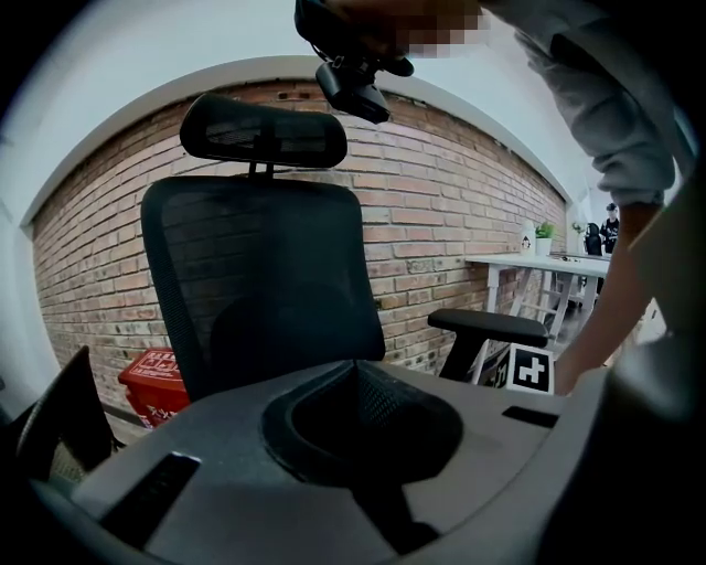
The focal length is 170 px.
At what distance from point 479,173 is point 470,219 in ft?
1.044

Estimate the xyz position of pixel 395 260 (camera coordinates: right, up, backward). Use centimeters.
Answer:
(16.0, 7.7, -62.4)

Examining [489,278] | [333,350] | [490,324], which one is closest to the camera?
[490,324]

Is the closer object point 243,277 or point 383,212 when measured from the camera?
point 243,277

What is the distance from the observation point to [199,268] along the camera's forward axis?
0.268 metres

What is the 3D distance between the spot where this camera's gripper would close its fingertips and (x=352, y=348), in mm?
339

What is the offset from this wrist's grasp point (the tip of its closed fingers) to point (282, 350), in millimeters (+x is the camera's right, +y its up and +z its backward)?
(-165, -101, -228)

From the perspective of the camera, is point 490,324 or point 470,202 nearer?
point 490,324

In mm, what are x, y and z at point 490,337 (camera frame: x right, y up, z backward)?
(276, -114, -271)

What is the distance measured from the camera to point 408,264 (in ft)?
2.108

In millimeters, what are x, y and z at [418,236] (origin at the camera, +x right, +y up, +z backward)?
(265, 181, -641)

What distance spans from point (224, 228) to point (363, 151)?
55.1 cm

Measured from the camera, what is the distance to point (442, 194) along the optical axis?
2.145 feet

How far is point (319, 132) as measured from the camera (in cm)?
31.6

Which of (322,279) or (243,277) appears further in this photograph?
(322,279)

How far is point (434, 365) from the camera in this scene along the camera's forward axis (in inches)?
30.01

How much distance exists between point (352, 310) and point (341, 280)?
0.086m

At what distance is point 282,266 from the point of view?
14.44 inches

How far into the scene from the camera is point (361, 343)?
43.9cm

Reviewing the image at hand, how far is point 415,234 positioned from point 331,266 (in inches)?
15.63

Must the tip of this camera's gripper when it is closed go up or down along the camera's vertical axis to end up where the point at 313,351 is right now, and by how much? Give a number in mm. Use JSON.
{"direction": "down", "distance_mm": 116}

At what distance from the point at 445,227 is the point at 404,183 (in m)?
0.269

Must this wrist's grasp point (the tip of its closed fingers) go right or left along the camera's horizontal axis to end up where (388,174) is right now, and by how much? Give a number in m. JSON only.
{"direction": "right", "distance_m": 0.129}

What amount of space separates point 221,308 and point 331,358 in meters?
0.278

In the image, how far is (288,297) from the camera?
1.193 ft

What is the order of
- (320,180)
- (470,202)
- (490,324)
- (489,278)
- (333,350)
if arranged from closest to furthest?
(490,324) < (333,350) < (320,180) < (489,278) < (470,202)

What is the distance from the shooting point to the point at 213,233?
0.918 ft
